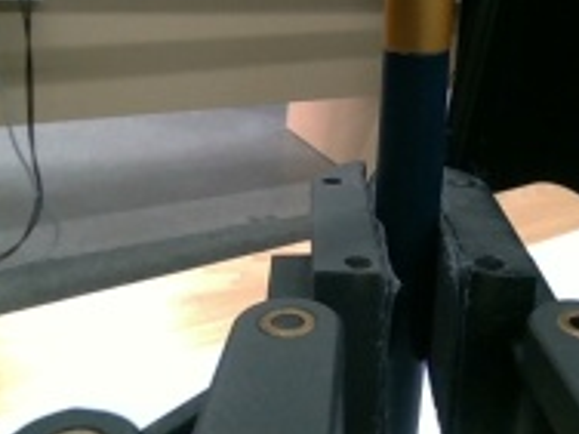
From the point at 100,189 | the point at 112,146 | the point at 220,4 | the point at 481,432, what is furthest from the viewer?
the point at 112,146

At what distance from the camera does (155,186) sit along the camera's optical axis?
2.04m

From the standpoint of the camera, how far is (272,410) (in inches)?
2.40

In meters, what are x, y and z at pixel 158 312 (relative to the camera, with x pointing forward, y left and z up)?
(0.424, 0.081, -0.060)

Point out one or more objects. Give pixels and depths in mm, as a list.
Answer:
- pen (414, 155): 92 mm

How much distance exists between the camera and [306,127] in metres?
2.41

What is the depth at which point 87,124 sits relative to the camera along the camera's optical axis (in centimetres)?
237.7

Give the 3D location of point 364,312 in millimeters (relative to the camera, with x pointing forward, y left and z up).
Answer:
(81, -9, -12)

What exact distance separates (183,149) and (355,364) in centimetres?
224.1

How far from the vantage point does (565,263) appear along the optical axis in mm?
488

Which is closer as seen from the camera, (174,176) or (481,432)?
(481,432)

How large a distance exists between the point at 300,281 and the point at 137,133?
2.33 metres

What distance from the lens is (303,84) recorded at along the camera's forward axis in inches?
71.35

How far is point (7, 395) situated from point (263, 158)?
6.366 ft

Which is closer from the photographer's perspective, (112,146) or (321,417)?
(321,417)

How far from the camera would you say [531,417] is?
7.4 cm

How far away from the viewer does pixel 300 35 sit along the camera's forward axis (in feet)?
5.63
